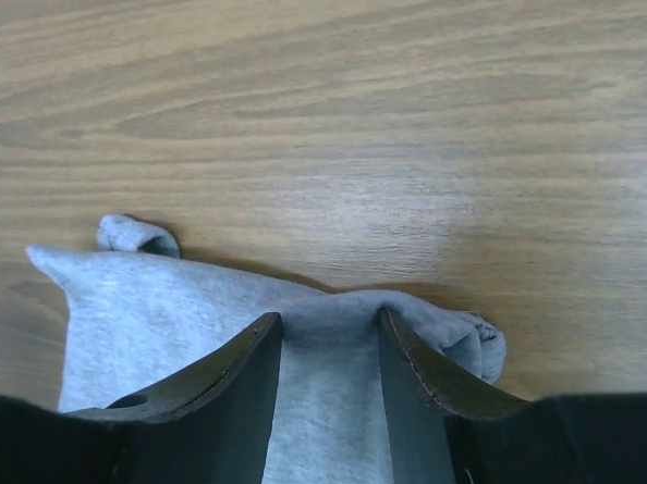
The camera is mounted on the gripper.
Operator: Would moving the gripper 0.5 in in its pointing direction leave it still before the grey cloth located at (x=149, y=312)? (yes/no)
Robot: yes
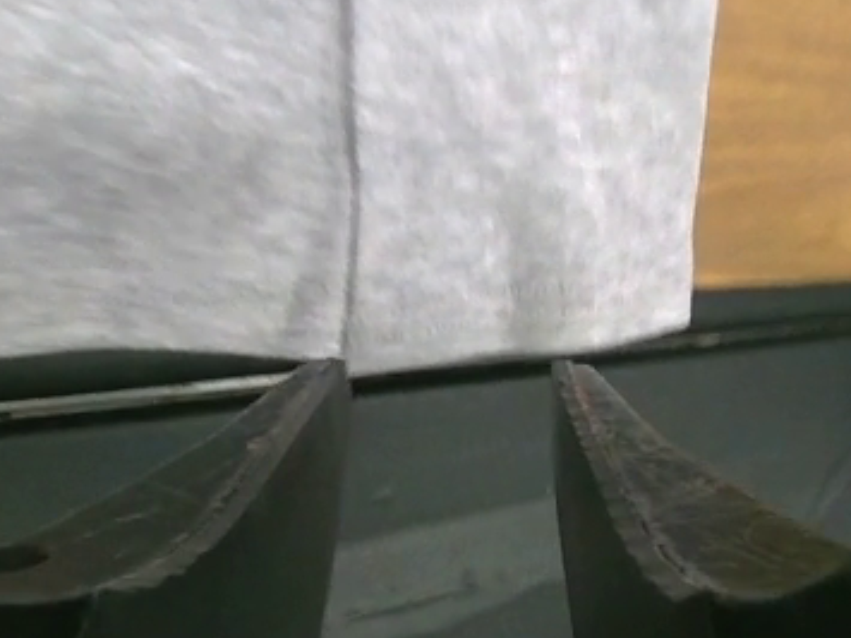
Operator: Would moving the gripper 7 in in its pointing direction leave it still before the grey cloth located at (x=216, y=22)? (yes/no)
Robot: no
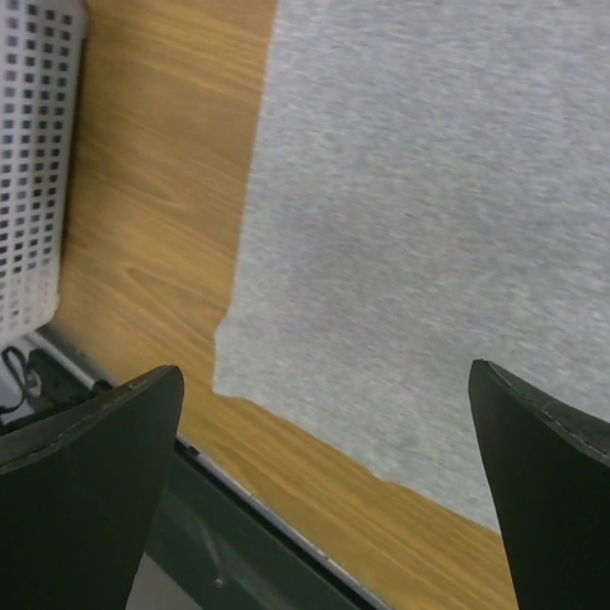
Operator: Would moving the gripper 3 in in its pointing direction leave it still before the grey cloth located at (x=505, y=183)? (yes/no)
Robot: yes
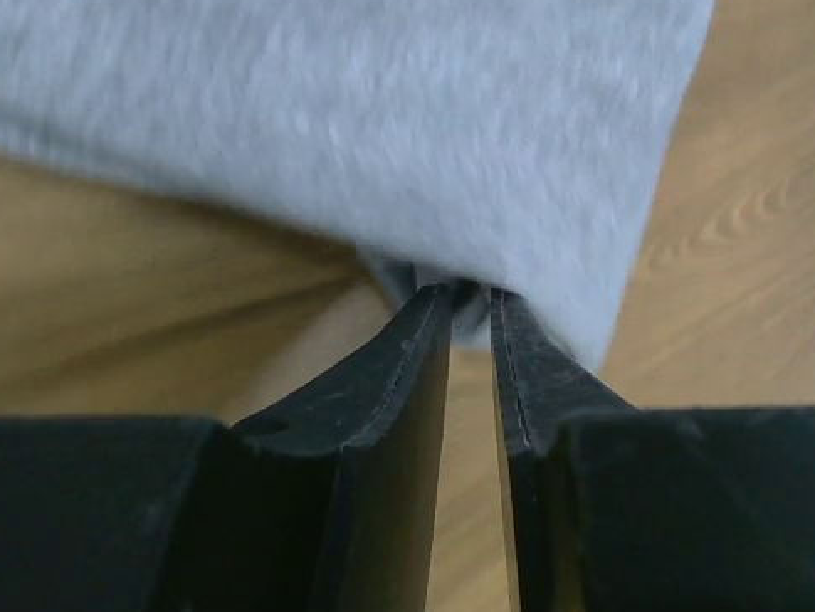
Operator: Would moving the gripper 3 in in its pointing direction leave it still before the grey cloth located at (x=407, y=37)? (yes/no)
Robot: no
